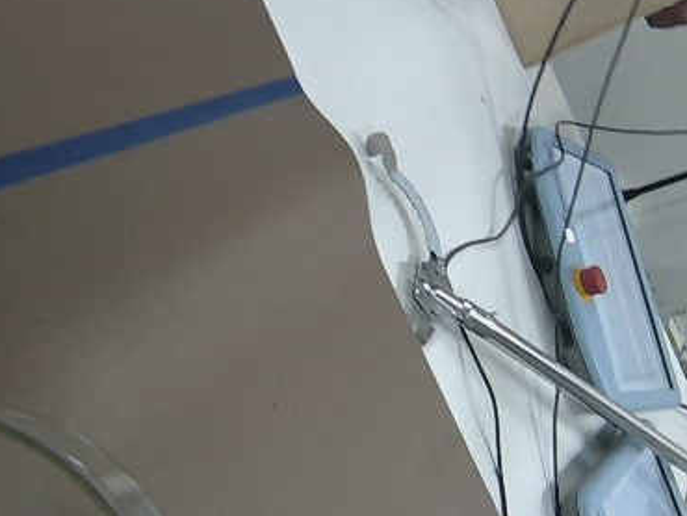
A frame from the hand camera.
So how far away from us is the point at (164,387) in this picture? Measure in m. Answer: ~0.298 meters
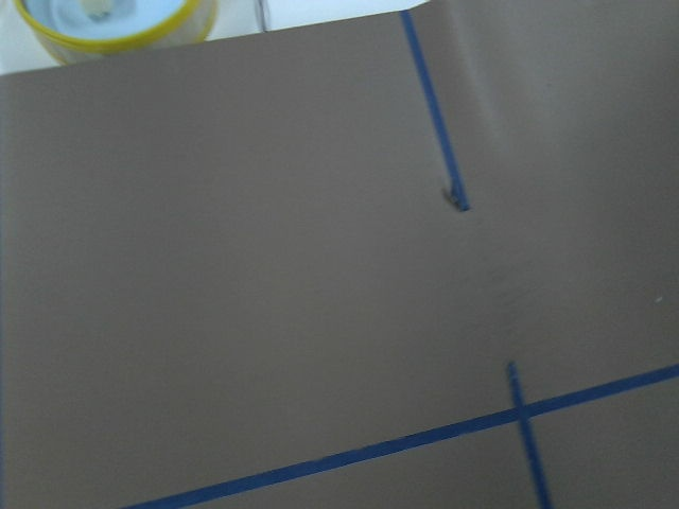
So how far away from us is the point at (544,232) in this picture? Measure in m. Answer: ~0.448 meters
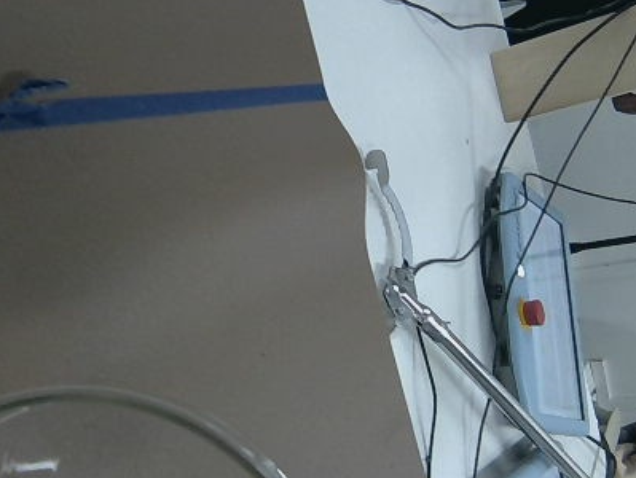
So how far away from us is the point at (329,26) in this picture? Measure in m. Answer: ~0.656 meters
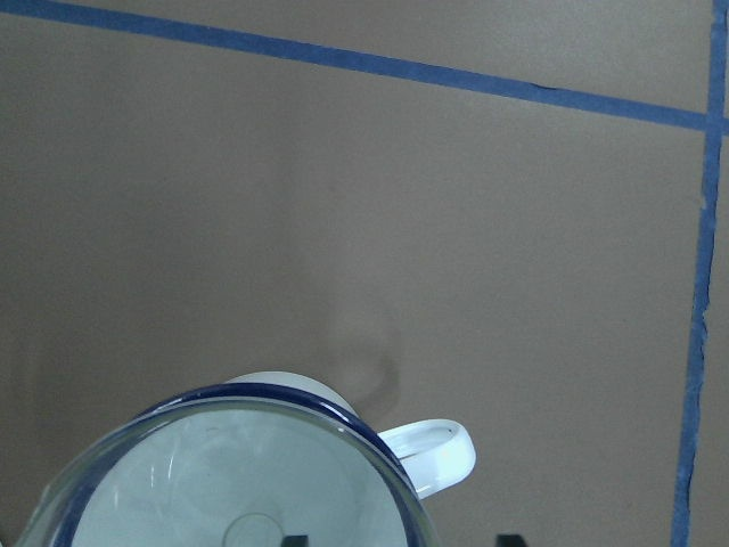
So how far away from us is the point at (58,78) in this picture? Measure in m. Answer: ~0.255 meters
